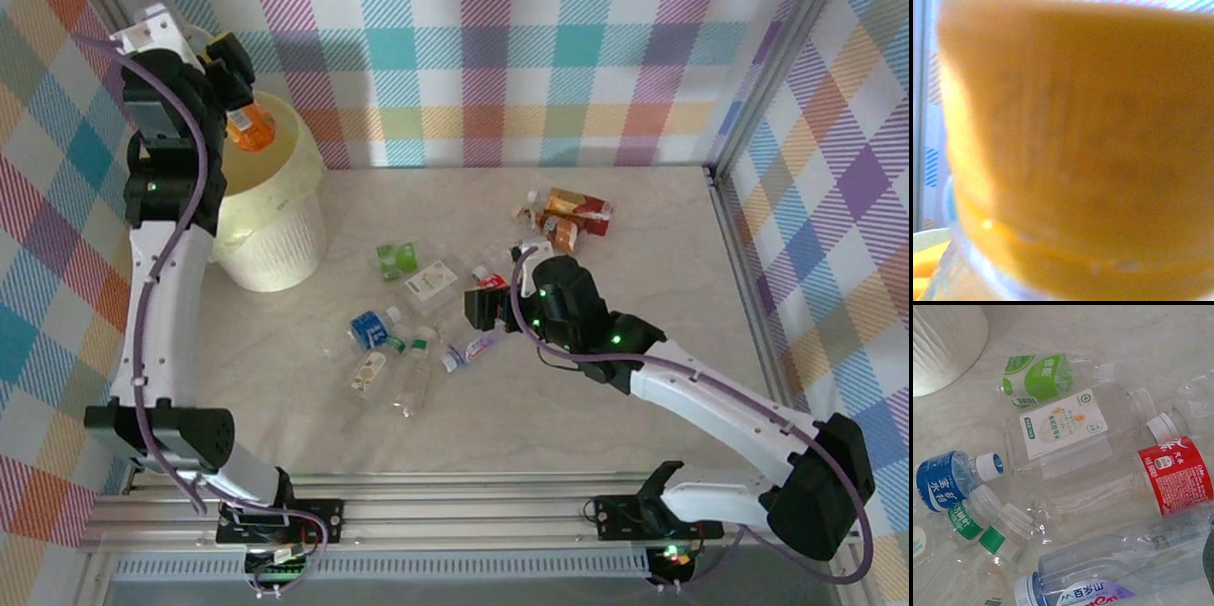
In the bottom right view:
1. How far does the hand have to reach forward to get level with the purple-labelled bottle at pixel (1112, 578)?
Roughly 9.7 cm ahead of the tips.
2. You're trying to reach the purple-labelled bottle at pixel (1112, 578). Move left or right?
Looks like right.
